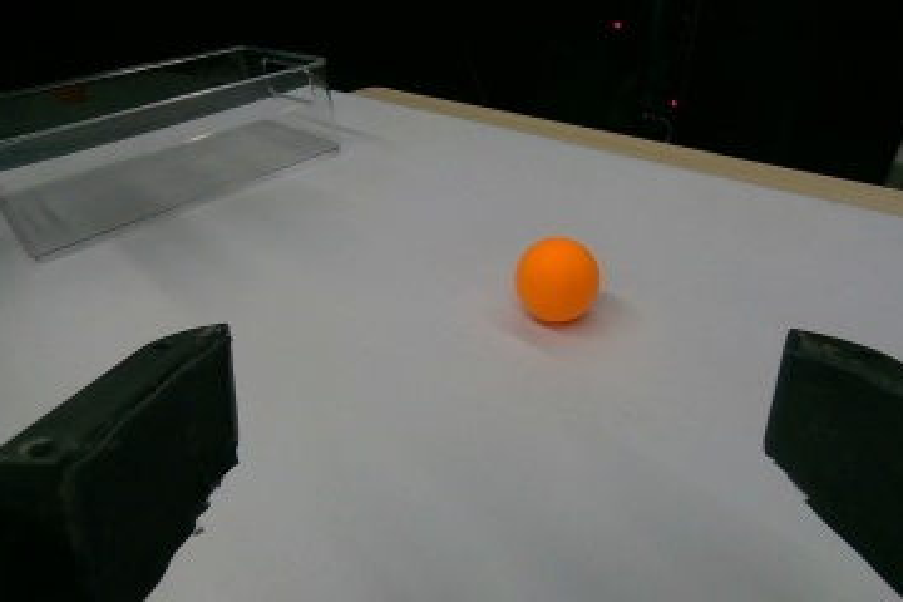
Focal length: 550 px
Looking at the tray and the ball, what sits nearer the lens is the ball.
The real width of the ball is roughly 3.9 centimetres.
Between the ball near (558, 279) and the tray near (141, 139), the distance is 30.4 centimetres.
